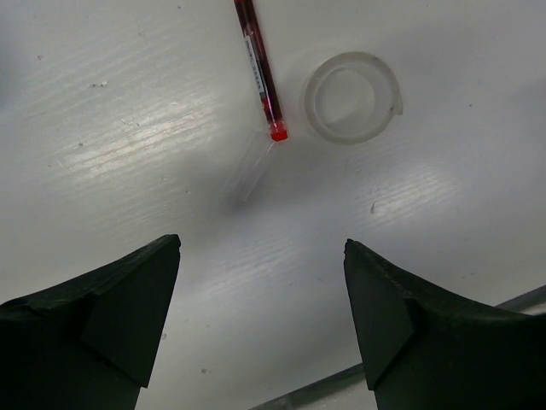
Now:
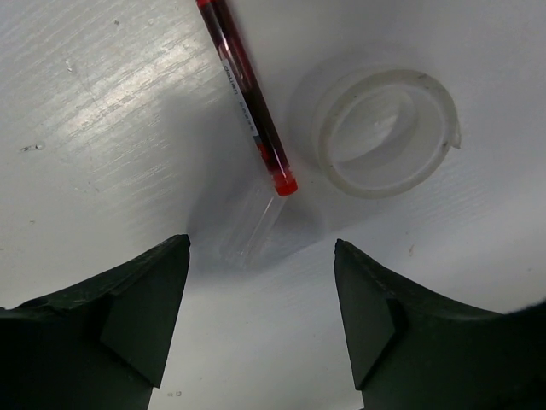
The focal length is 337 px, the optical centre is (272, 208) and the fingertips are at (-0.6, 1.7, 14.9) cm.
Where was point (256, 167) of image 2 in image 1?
[258, 119]
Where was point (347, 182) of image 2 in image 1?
[324, 128]
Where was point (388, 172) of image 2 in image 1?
[353, 129]
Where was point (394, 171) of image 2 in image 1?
[357, 128]
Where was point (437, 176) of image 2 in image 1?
[387, 133]
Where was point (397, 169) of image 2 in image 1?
[359, 127]
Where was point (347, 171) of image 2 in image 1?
[325, 122]
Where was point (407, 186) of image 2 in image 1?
[366, 137]
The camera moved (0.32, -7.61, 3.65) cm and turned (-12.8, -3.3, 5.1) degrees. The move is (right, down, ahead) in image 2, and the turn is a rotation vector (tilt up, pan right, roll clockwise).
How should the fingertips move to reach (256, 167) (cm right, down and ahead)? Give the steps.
Match in image 1: (258, 119)
Lens distortion: small
With the camera's turn undone = (258, 119) rotated by (12.8, 3.3, -5.1) degrees = (265, 33)
Parallax in y = 33 - 167 = -134 px
Pixels from centre = 33 - 208 = -175 px
Depth = (focal length × move down - pixels from centre × move ahead) / parallax = (337 × (-7.61) - (-175) × 3.65) / (-134) = (-2564.57 - (-638.75)) / (-134) = -1925.82 / (-134) = 14.4 cm
Right of the camera = (x - centre x) × depth / focal length = (256 - 272) × 14.4 / 337 = -0.7 cm
Down from the camera = (y - centre y) × depth / focal length = (167 - 208) × 14.4 / 337 = -1.8 cm
Offset = (right, down, depth) - fingertips = (-0.7, -1.8, 14.4) - (-0.6, 1.7, 14.9) = (-0.1, -3.5, -0.5) cm
If I closed now, would that point be between the fingertips? no
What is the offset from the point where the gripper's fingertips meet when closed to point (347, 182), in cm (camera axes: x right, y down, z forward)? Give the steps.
Match in image 1: (324, 128)
Lens distortion: small
With the camera's turn undone = (324, 128) rotated by (12.8, 3.3, -5.1) degrees = (338, 35)
Parallax in y = 35 - 182 = -147 px
Pixels from centre = 35 - 208 = -173 px
Depth = (focal length × move down - pixels from centre × move ahead) / parallax = (337 × (-7.61) - (-173) × 3.65) / (-147) = (-2564.57 - (-631.45)) / (-147) = -1933.12 / (-147) = 13.2 cm
Right of the camera = (x - centre x) × depth / focal length = (347 - 272) × 13.2 / 337 = 2.9 cm
Down from the camera = (y - centre y) × depth / focal length = (182 - 208) × 13.2 / 337 = -1.0 cm
Offset = (right, down, depth) - fingertips = (2.9, -1.0, 13.2) - (-0.6, 1.7, 14.9) = (3.5, -2.7, -1.7) cm
If I closed now, would that point be between the fingertips? no
